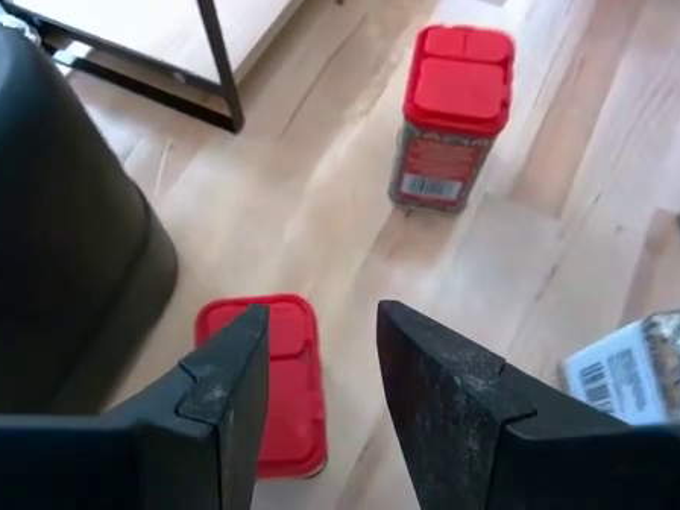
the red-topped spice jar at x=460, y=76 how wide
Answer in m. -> 0.045 m
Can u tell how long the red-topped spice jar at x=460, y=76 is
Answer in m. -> 0.097 m
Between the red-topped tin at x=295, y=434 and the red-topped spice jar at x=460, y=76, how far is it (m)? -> 0.178 m
